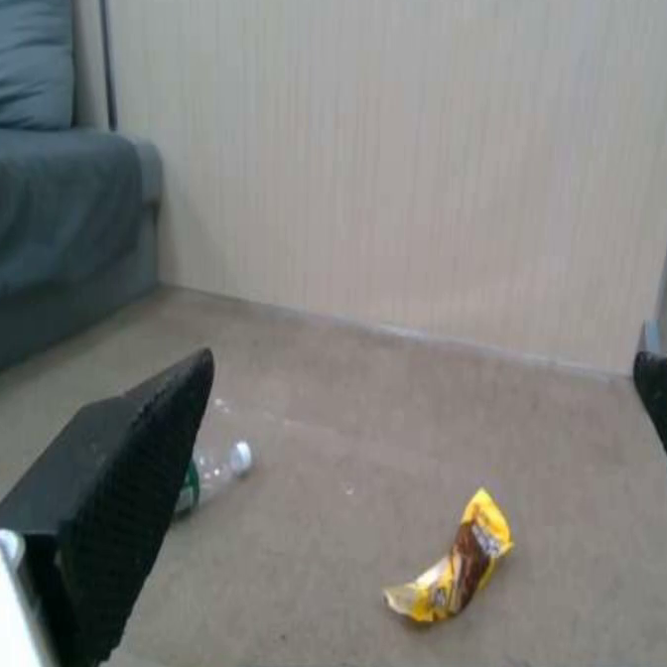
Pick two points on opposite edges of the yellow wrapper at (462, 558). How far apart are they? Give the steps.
Physical size ≈ 16.6 cm
Edge pixels: (407, 618), (503, 515)
Size in the image = √((503 − 407)² + (618 − 515)²) = 141 px
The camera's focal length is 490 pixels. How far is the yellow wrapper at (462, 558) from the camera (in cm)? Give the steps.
Depth = focal length × physical size ÷ size in the image = 490 × 16.6 ÷ 141 = 57.7 cm
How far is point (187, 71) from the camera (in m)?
1.21
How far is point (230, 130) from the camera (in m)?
1.22
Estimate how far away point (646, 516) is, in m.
0.75
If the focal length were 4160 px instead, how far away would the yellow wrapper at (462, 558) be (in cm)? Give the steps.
Depth = focal length × physical size ÷ size in the image = 4160 × 16.6 ÷ 141 = 489.8 cm
